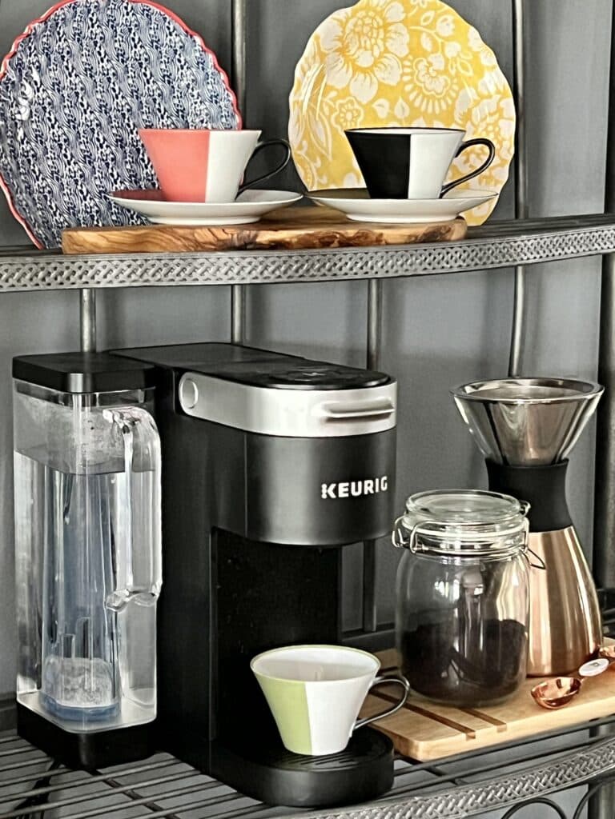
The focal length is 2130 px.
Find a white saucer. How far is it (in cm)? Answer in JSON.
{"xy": [204, 210], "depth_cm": 154.4}
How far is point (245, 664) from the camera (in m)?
1.604
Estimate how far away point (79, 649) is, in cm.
159.8
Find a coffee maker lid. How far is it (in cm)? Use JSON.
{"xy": [259, 366], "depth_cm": 159.2}
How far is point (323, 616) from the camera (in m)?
1.643
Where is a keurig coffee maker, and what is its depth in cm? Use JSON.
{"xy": [261, 550], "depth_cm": 160.4}
